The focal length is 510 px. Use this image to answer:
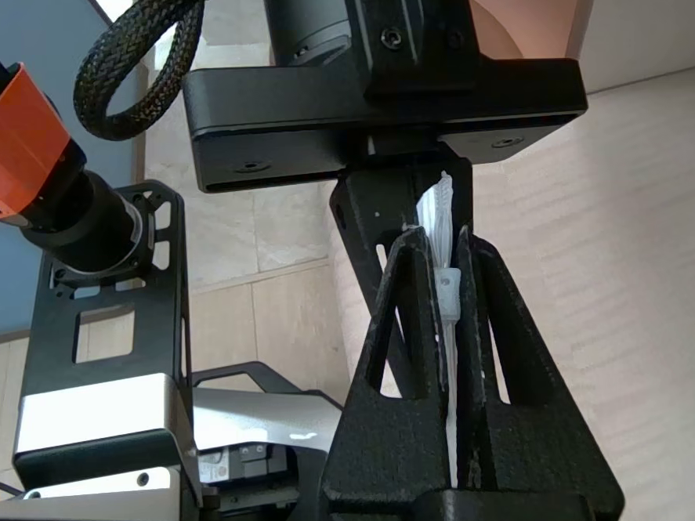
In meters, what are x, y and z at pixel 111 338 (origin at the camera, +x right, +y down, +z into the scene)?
(-0.240, 0.081, 0.545)

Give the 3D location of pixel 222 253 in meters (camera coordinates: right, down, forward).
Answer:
(-0.315, -0.018, 1.336)

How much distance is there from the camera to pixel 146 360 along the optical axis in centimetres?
51.1

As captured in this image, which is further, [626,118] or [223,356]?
[223,356]

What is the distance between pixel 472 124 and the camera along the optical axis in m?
0.159

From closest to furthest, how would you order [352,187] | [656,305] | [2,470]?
[352,187]
[656,305]
[2,470]

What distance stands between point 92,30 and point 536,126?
62.07 inches

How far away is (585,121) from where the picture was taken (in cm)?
34.4

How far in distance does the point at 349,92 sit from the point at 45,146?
35.5cm

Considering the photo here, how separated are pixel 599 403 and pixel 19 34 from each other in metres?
1.398

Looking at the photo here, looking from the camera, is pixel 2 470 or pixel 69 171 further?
pixel 2 470

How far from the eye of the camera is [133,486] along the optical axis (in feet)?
1.468

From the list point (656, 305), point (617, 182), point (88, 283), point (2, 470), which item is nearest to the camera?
point (656, 305)

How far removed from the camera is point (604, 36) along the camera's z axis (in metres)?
0.312

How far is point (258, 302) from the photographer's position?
1245 millimetres

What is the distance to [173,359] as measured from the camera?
0.511 m

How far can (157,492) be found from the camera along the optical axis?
43.8 centimetres

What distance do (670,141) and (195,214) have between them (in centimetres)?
125.9

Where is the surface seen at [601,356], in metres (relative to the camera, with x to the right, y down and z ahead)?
(0.146, 0.055, 0.274)

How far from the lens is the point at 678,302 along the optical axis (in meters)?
0.277

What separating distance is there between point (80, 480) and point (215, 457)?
392 mm

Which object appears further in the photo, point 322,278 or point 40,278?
point 322,278

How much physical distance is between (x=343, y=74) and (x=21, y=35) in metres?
1.353
